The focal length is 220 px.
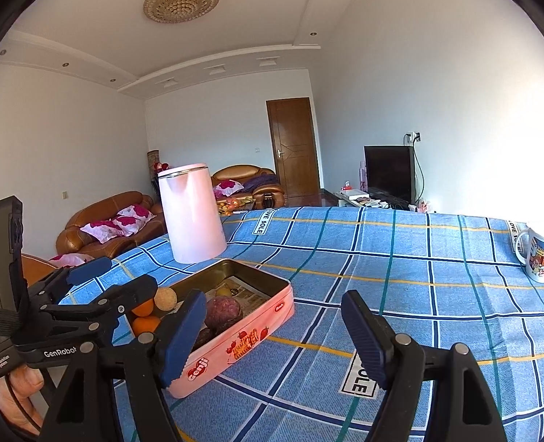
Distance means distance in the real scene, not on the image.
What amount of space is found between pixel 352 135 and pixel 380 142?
742mm

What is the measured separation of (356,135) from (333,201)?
139.5 cm

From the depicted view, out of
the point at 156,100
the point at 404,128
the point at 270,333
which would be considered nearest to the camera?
the point at 270,333

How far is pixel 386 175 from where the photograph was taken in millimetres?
1718

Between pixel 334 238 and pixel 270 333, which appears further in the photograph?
pixel 334 238

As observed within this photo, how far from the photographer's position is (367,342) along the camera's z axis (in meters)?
0.076

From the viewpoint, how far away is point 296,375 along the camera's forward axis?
0.183 meters

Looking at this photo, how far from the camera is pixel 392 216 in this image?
0.429m

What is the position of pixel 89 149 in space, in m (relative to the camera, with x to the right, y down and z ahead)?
(-2.687, -1.107, 2.350)

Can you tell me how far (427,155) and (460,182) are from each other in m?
0.375

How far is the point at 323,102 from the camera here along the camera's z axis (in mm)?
3487

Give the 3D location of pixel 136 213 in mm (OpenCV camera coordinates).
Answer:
(-1789, -118, 2562)

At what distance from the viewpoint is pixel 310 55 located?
3174mm

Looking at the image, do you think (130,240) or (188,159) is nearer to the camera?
(130,240)

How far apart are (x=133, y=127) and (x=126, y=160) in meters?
0.787

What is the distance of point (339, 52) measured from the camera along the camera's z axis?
7.453ft

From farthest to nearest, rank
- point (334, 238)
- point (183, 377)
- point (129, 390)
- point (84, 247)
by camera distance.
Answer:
point (84, 247)
point (334, 238)
point (183, 377)
point (129, 390)

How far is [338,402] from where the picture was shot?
144 mm

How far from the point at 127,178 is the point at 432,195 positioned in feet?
13.939

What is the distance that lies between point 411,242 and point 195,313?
0.415 meters

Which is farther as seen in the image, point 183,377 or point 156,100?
point 156,100

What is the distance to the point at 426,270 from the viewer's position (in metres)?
0.307

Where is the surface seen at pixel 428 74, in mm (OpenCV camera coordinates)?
(1072, -1038, 1010)
